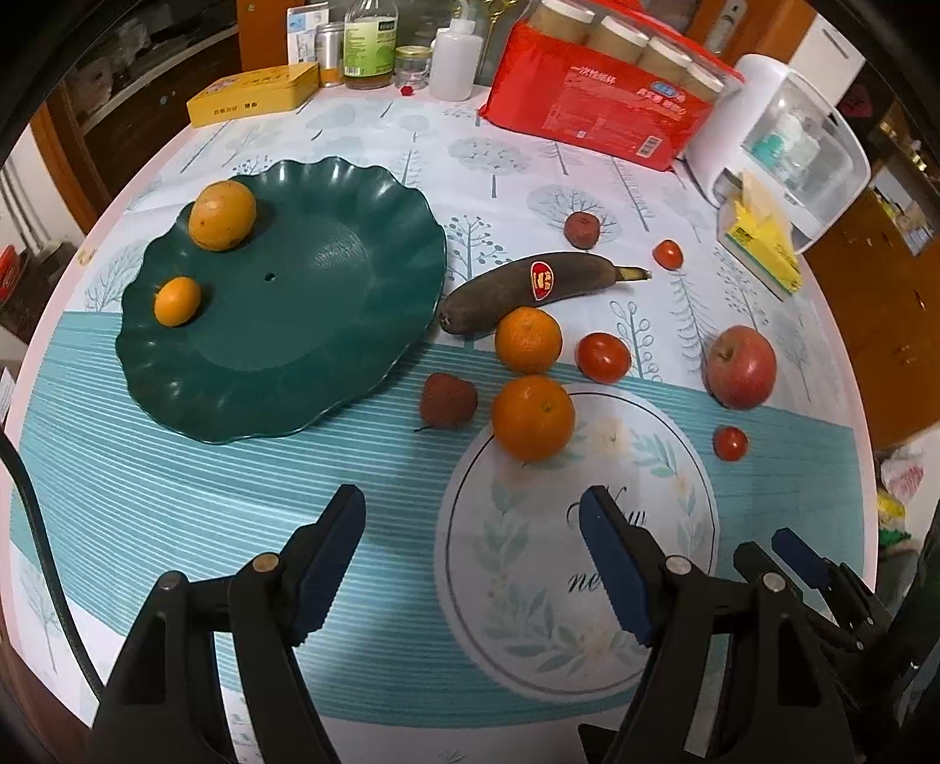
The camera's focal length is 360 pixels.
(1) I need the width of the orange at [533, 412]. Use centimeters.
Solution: 4.4 centimeters
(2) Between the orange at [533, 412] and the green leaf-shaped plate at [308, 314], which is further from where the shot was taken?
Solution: the green leaf-shaped plate
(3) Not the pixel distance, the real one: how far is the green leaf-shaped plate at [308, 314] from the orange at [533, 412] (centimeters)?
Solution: 14.9 centimeters
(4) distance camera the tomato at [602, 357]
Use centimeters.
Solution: 21.3 centimeters
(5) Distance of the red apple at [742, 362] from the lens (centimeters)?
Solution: 20.6 centimeters
